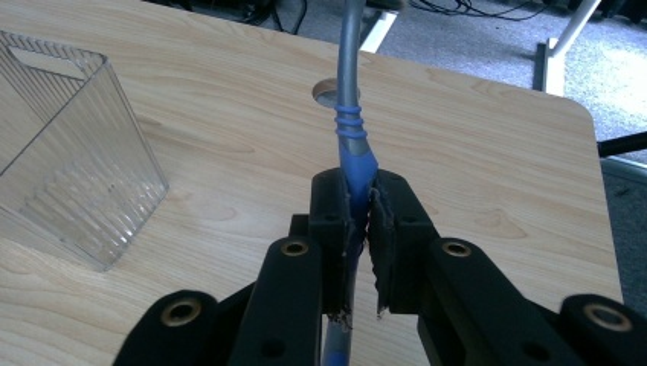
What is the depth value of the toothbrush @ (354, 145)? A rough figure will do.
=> about 4 inches
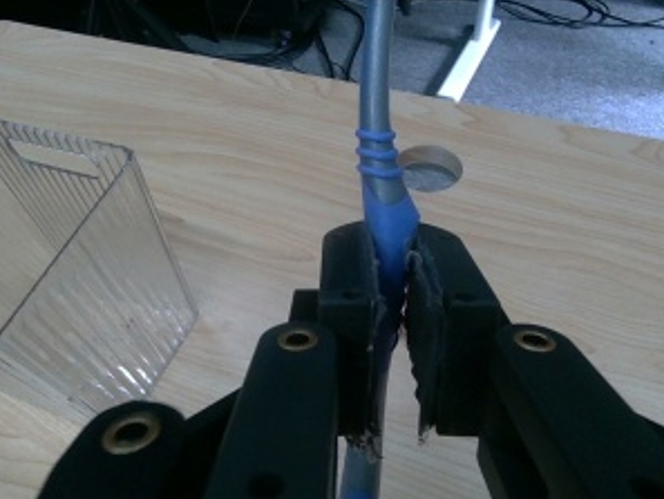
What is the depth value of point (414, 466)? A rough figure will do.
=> about 9 inches
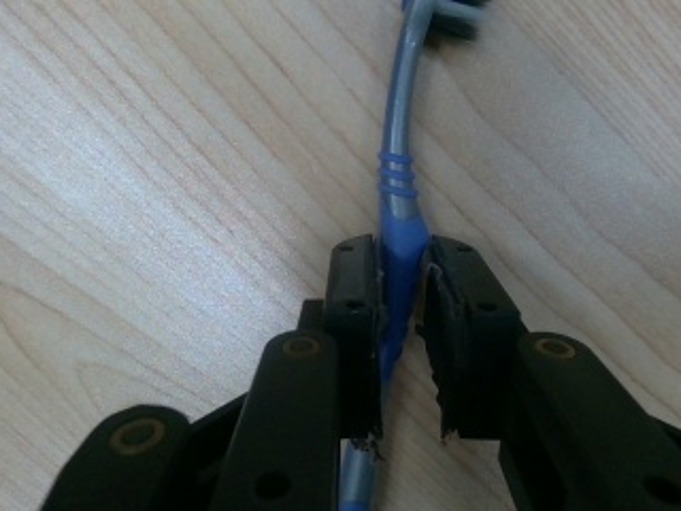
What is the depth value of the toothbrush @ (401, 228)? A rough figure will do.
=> about 3 inches
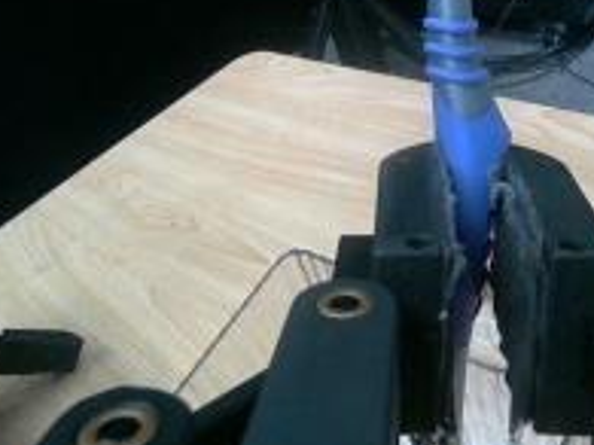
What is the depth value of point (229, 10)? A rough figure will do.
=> about 55 inches
